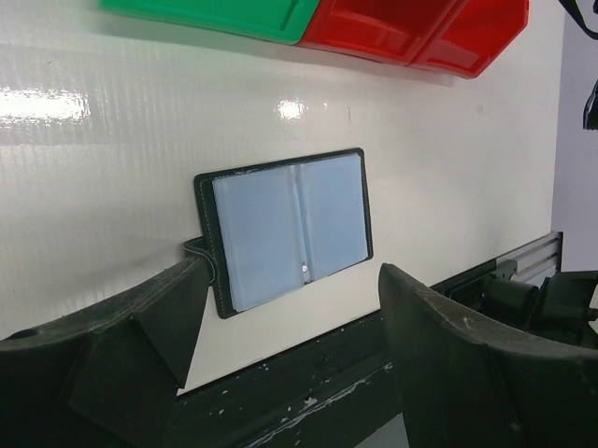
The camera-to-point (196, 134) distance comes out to 9.2 inches.
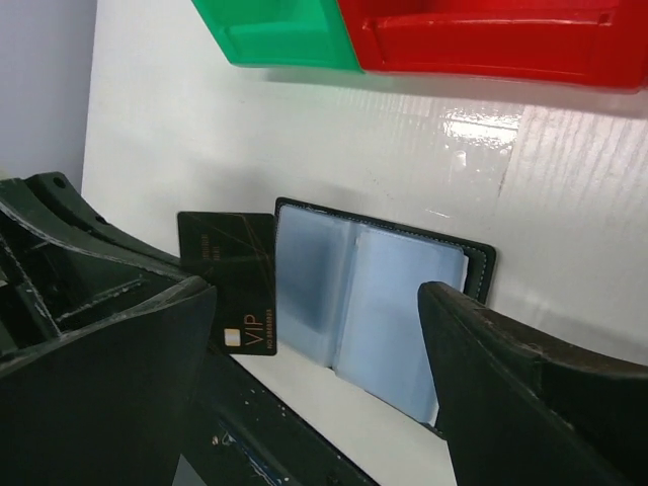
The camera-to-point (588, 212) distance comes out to 6.6 inches.
